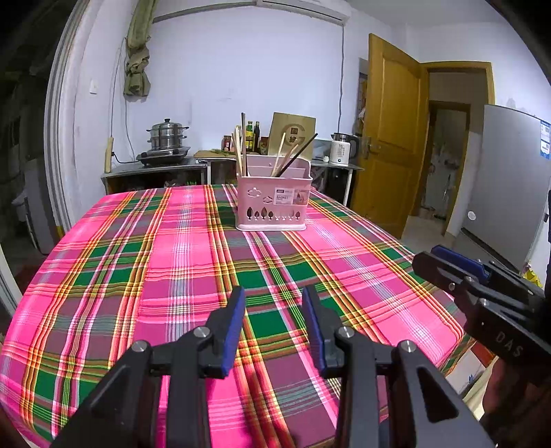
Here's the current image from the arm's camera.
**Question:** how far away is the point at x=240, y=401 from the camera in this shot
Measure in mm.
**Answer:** 138 mm.

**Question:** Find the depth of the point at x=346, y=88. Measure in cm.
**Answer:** Looks like 151.4 cm.

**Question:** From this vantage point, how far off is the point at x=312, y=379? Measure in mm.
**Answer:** Roughly 162 mm.

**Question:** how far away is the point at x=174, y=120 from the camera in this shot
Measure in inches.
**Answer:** Looks like 54.2 in.

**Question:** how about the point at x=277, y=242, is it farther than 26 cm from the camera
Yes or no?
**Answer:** Yes

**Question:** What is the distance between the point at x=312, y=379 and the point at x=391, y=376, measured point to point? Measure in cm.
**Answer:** 13.1 cm

